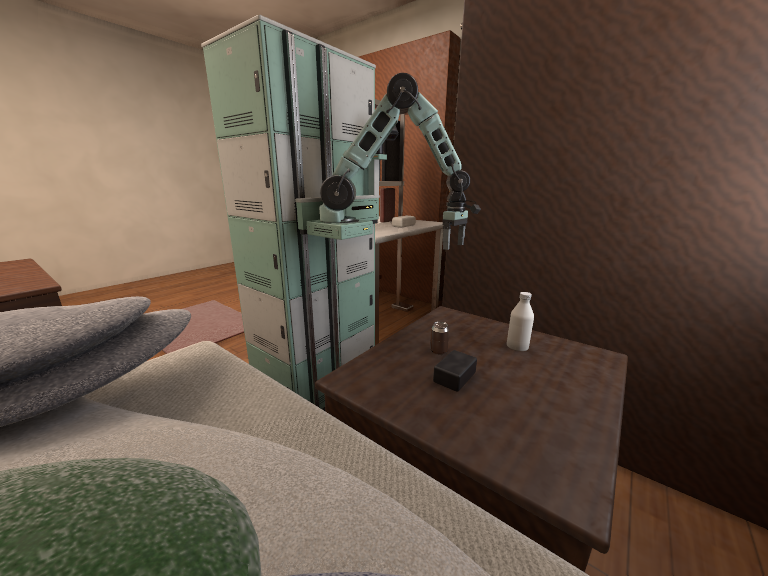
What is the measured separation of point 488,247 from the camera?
1.602m

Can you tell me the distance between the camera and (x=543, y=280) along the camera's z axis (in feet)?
4.864

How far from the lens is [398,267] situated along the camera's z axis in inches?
124.07

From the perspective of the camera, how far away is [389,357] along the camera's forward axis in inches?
45.71

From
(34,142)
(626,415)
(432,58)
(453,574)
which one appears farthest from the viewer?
(34,142)

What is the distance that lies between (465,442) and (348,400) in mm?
343

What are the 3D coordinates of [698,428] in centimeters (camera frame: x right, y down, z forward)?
(124.5, 55.6, 126.6)

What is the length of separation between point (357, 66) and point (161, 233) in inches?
159.59

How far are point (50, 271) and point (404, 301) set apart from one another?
384.3cm

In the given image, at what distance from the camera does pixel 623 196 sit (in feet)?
4.034

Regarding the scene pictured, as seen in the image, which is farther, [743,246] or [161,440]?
[743,246]

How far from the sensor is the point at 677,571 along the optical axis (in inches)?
42.74

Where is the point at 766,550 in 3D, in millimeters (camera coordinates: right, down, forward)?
(1375, 943, 1150)

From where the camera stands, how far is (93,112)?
3474mm

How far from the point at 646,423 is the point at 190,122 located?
5400mm

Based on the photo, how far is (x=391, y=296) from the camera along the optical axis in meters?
3.621

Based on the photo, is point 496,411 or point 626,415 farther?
point 626,415

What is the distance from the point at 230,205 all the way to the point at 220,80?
0.445m

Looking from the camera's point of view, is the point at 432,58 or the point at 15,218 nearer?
the point at 432,58

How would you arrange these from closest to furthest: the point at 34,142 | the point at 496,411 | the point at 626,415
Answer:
the point at 496,411
the point at 626,415
the point at 34,142

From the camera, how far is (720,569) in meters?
1.092

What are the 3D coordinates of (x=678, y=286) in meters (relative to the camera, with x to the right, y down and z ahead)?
(1.102, -0.006, 1.197)

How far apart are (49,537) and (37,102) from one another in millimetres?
4731
